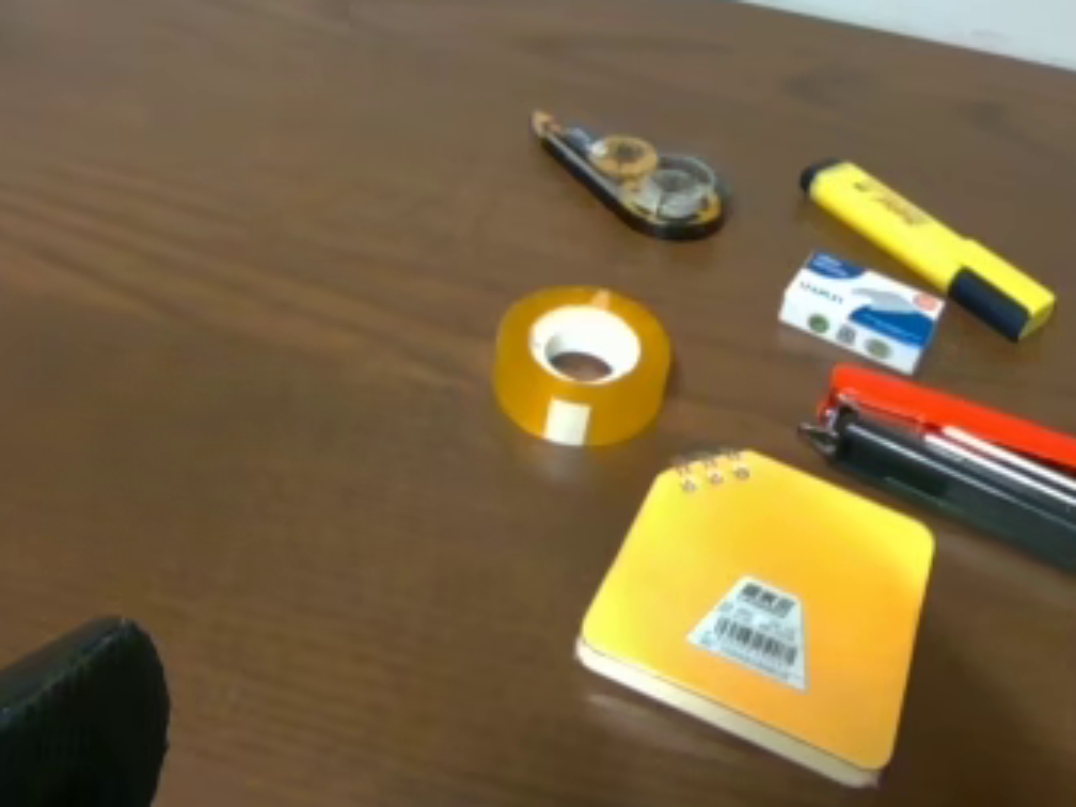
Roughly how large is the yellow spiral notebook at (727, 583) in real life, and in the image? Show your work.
Real size ≈ 7.8 cm
Edge pixels: (628, 538), (908, 665)
Size in the image = √((908 - 628)² + (665 - 538)²) = 307 px
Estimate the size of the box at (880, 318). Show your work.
Real size ≈ 5.1 cm
Edge pixels: (796, 282), (931, 340)
Size in the image = √((931 - 796)² + (340 - 282)²) = 147 px
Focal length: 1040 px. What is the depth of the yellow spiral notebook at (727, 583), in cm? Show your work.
Depth = focal length · real size / size in the image = 1040 · 7.8 / 307 = 26.4 cm
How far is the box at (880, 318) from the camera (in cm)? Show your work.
Depth = focal length · real size / size in the image = 1040 · 5.1 / 147 = 36.1 cm
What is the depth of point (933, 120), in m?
0.517
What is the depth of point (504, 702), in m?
0.253
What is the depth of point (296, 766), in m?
0.235
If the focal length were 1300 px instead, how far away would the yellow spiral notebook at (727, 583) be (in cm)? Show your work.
Depth = focal length · real size / size in the image = 1300 · 7.8 / 307 = 33.0 cm
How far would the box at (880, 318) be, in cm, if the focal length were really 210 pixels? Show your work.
Depth = focal length · real size / size in the image = 210 · 5.1 / 147 = 7.3 cm
